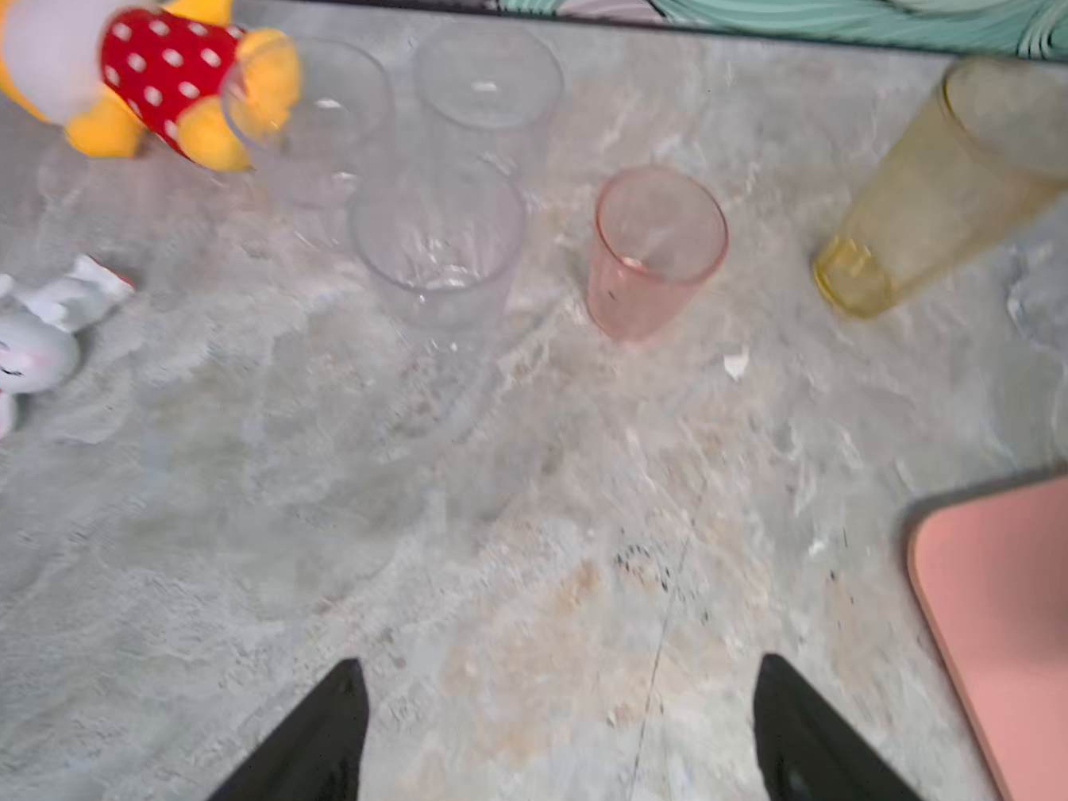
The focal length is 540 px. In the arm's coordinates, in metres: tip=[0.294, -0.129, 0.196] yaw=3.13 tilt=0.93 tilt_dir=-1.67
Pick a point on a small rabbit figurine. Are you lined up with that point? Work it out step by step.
Small rabbit figurine: at (25, 351)
Where the gripper would land if it went straight down: (507, 664)
Error right in the picture: about -0.246 m
Error up in the picture: about 0.131 m
Picture right, in the arm's axes = (cos(yaw), sin(yaw)) = (cos(3.13), sin(3.13)) = (-1.000, 0.012)
Picture up, in the arm's axes = (-sin(yaw), cos(yaw)) = (-0.012, -1.000)
Move = error right * picture right + error up * picture up = -0.246 * (-1.000, 0.012) + 0.131 * (-0.012, -1.000) = (0.244, -0.134) m
Goal = tip + move = (0.294, -0.129) + (0.244, -0.134) = (0.538, -0.263) m
Length of the move = sqrt(0.244^2 + (-0.134)^2) = 0.278 m
Lined up (within 0.02 m)? 0.278 >= 0.02, so no
